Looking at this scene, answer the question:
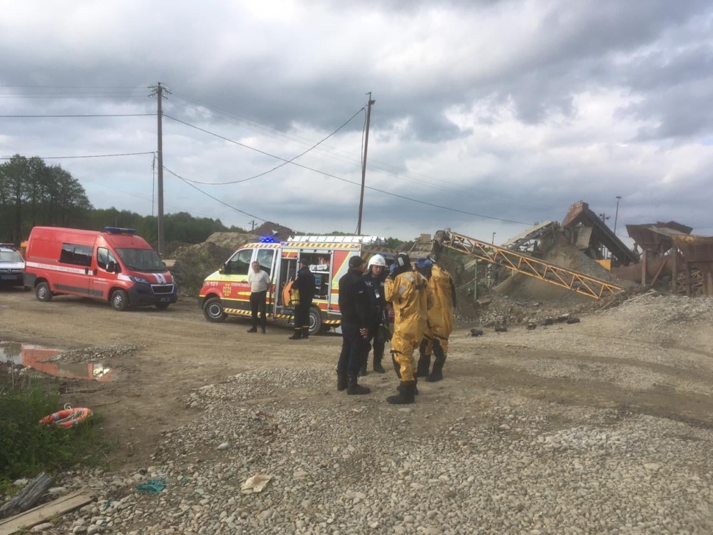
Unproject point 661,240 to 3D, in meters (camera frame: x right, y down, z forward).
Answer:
(11.75, -1.03, 20.36)

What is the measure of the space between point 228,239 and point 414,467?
2604 cm

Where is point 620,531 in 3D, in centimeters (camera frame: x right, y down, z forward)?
(164, 165, 329)

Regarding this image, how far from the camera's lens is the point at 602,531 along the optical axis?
331cm

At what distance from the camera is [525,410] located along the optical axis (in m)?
5.62

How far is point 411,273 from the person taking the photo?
6.22 meters

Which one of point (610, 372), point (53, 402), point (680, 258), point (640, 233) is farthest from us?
point (640, 233)

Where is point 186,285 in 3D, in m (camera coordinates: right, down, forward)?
(-6.99, 0.73, 21.75)

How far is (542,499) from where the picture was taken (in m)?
3.72

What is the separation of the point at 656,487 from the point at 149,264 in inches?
593

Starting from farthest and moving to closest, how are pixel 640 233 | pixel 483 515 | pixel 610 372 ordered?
1. pixel 640 233
2. pixel 610 372
3. pixel 483 515

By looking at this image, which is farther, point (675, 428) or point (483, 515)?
point (675, 428)

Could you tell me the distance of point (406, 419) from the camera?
5488mm

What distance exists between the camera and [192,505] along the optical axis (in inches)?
150

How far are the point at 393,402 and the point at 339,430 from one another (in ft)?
3.27

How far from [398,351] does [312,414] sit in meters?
1.20

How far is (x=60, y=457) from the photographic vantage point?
14.8 feet

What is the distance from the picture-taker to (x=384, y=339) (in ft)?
25.6

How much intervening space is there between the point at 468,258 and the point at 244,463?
766 inches

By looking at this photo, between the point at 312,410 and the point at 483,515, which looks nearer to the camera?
the point at 483,515

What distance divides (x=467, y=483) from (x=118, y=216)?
2421 inches

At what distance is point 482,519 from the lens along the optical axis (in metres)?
3.51

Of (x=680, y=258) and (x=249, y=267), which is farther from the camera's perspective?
(x=680, y=258)
